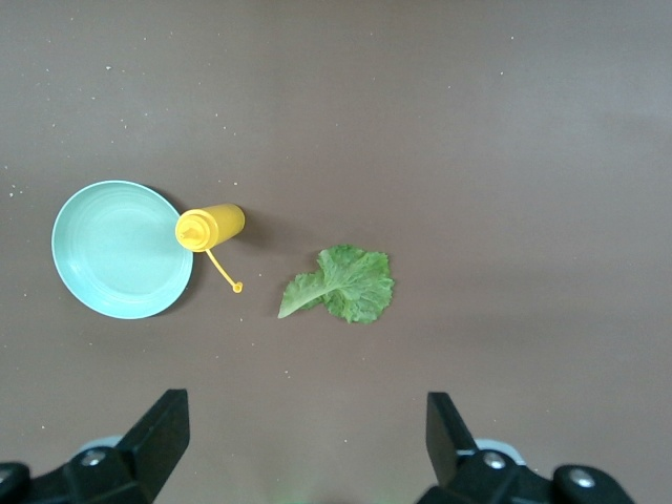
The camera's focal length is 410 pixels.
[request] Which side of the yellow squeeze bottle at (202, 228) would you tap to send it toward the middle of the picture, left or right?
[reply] left
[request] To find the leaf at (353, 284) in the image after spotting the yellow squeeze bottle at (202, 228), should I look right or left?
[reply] right
